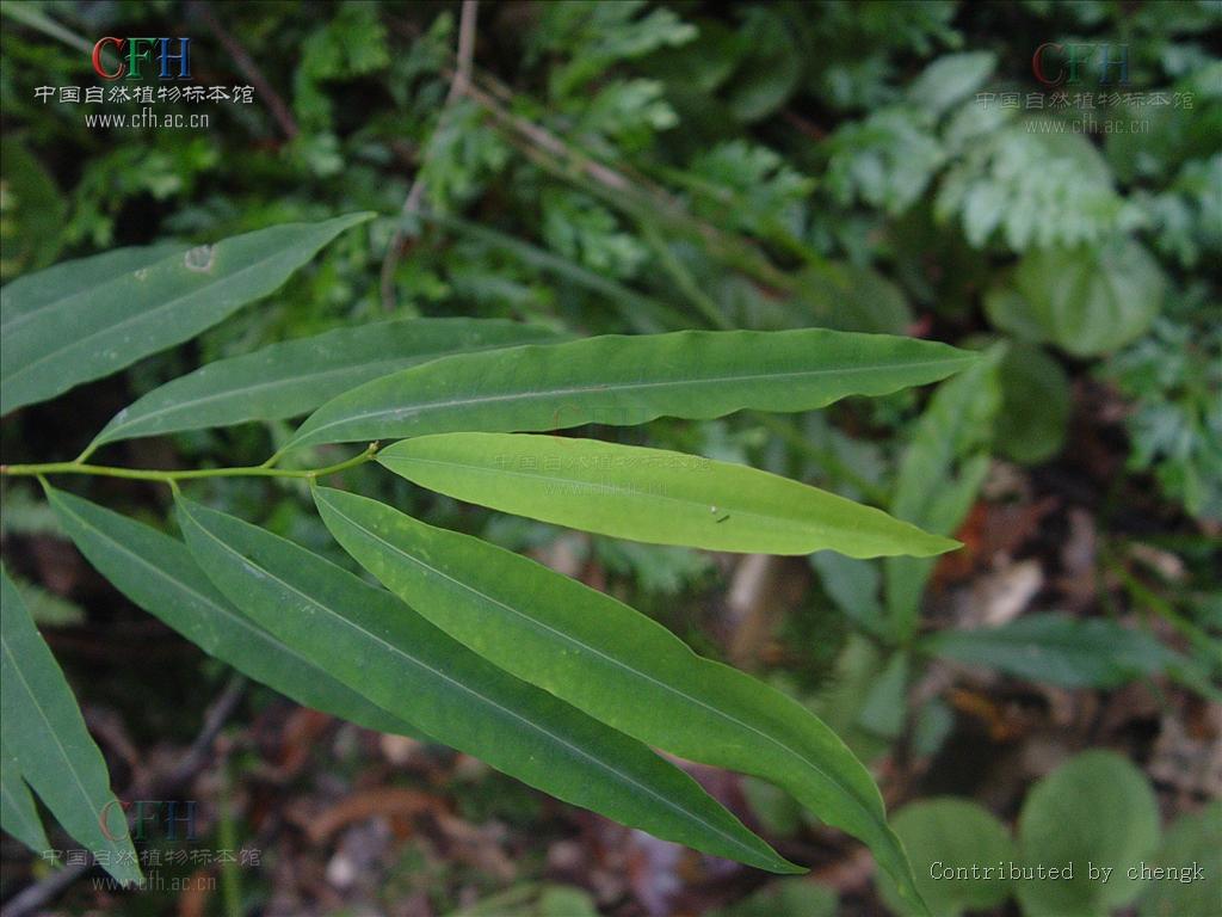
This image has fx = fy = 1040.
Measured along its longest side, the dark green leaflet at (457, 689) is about 120 mm.
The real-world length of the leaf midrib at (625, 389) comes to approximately 115 mm.
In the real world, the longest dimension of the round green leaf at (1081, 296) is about 57 mm.
